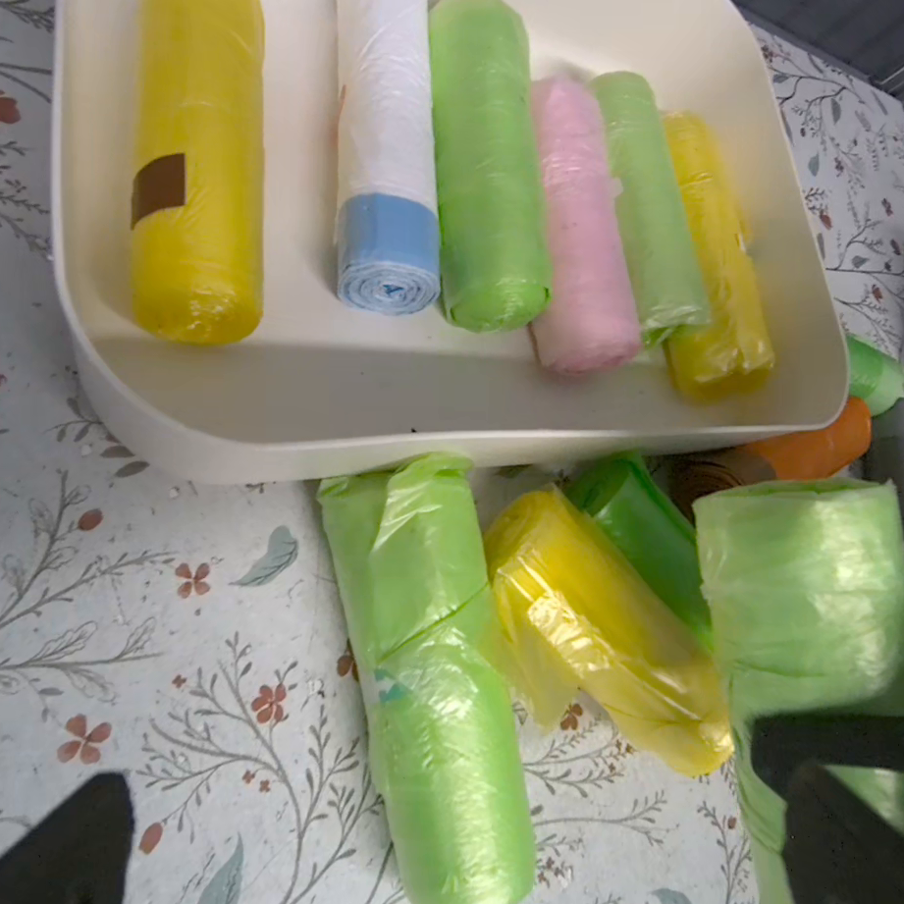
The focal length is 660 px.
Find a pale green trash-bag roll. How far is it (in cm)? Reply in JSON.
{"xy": [398, 517], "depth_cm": 23.6}
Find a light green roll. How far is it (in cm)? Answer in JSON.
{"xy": [497, 264], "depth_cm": 28.0}
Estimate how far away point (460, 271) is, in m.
0.286
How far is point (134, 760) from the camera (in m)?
0.211
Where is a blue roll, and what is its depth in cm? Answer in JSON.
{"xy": [386, 227], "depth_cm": 25.9}
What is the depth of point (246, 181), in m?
0.234
